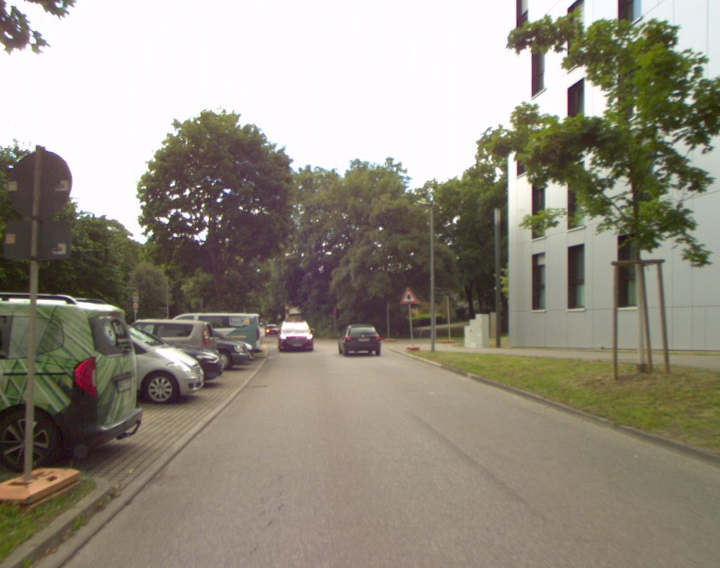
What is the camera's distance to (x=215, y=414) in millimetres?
9998

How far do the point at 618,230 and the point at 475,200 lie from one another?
47311mm

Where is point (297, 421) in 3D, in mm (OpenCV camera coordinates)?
(-1033, 2153, 8736)

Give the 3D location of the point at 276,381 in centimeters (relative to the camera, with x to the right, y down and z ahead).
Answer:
(-246, 278, 1579)

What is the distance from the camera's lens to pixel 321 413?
9.51 metres

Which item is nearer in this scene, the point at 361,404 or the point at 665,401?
the point at 665,401

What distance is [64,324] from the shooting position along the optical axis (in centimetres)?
562

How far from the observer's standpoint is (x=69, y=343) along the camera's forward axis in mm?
5573

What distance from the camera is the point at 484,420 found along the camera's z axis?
866 centimetres

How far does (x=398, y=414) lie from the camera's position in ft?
30.5

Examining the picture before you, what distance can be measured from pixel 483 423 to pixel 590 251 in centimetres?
1327

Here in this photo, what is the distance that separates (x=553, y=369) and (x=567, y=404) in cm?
339

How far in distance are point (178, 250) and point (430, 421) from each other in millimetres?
22748

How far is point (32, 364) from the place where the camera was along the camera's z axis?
5.40m

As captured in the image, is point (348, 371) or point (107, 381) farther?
point (348, 371)

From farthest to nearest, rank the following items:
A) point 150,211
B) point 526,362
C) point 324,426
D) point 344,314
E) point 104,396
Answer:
1. point 344,314
2. point 150,211
3. point 526,362
4. point 324,426
5. point 104,396

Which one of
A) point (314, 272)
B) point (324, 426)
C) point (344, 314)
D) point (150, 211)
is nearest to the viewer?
point (324, 426)

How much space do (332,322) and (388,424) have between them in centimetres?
4422

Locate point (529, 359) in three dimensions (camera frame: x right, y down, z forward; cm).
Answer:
(427, 198, 1520)

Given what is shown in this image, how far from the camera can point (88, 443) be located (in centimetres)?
541

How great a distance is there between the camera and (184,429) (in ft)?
28.0

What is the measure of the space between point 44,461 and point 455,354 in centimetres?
1590

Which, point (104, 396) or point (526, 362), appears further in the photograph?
point (526, 362)
